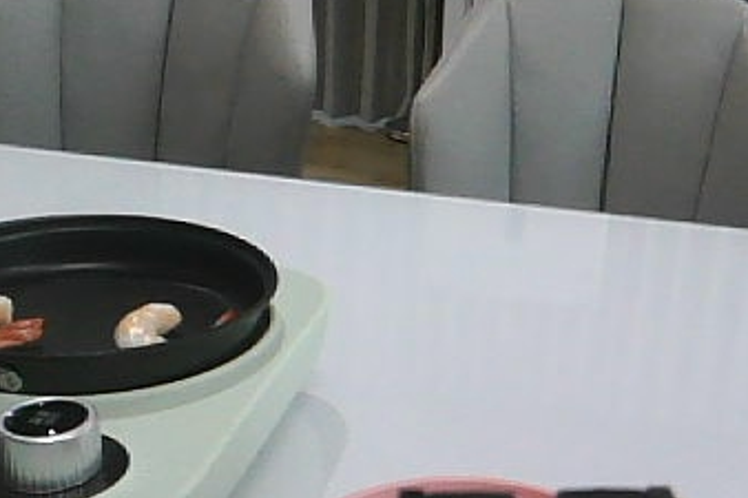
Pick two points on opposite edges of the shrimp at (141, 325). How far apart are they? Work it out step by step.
True size ≈ 2.7 cm
Opposite edges: (116, 325), (175, 325)
Apparent size = 175 - 116 = 59 px
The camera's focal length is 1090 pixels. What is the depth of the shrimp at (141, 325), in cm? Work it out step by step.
Depth = focal length × true size / apparent size = 1090 × 2.7 / 59 = 49.9 cm
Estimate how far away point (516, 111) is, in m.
1.330
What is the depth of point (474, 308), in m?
0.708
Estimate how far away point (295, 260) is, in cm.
75.8
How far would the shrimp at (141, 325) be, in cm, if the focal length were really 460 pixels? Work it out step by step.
Depth = focal length × true size / apparent size = 460 × 2.7 / 59 = 21.1 cm
